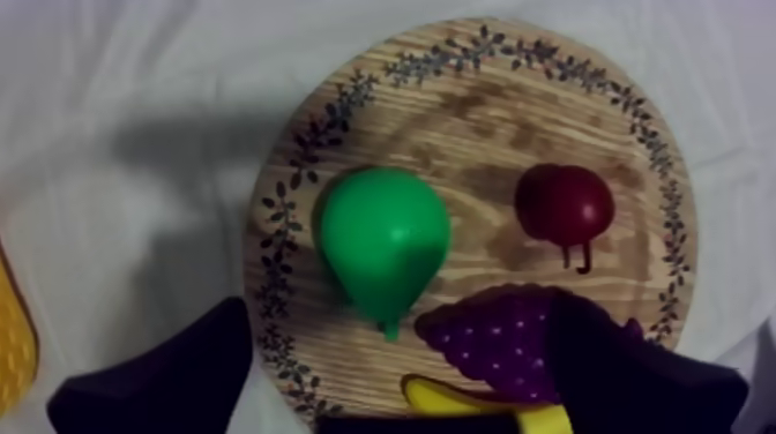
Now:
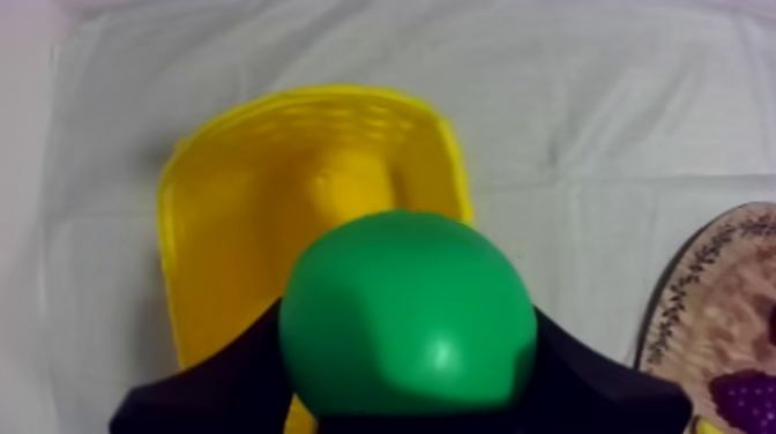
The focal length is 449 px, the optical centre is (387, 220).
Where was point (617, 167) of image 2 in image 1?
[157, 66]
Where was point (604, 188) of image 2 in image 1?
[143, 100]
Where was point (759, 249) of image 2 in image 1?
[449, 96]
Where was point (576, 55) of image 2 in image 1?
out of view
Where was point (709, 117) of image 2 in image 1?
out of view
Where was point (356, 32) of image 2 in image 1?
out of view
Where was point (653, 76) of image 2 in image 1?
out of view
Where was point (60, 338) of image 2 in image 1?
out of view
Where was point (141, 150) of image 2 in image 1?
out of view
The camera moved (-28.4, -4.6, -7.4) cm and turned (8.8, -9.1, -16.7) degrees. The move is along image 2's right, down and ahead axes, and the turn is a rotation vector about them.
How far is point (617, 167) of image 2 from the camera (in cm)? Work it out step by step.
Same point in image 1: (157, 66)
Lens distortion: too large to triangulate
Depth by eye ~ 35.9 cm
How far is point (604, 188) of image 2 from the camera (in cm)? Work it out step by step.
Same point in image 1: (143, 100)
Lens distortion: too large to triangulate
Depth by eye ~ 35.8 cm
